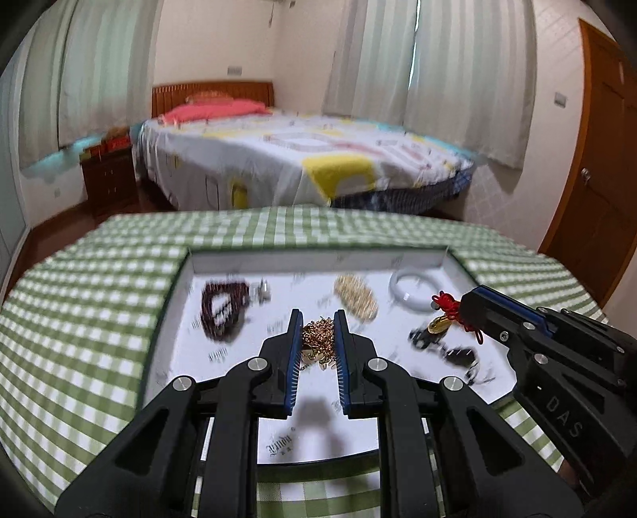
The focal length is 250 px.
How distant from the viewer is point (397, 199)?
0.746 m

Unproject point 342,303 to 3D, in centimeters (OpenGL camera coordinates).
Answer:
(2.5, -4.8, -24.9)

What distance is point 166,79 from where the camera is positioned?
145.7cm

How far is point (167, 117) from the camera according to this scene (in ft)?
4.760

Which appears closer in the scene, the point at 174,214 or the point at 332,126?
the point at 174,214

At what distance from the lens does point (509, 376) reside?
0.173m

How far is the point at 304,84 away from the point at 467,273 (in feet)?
8.143

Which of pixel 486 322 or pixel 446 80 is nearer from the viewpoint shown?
pixel 486 322

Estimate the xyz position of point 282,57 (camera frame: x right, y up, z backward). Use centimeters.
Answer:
(-40.6, 220.6, -202.6)

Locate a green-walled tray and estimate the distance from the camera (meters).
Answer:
[319, 259], 0.277 meters

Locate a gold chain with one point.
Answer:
(317, 339)

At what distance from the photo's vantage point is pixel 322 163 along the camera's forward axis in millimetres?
474

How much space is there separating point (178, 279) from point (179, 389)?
0.594ft

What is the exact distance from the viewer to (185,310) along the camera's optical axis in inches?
8.48

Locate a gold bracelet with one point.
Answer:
[355,297]

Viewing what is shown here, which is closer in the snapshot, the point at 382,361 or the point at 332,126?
the point at 382,361

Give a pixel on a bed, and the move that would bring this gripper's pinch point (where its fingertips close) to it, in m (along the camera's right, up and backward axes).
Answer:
[299,159], offset (-0.039, 0.230, -0.336)

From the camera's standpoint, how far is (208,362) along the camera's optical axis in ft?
0.574

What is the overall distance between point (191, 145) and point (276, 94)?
2072 millimetres

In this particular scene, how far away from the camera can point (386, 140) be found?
1.032m

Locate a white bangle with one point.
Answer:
(416, 290)

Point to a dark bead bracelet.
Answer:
(221, 309)

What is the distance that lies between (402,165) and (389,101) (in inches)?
44.55
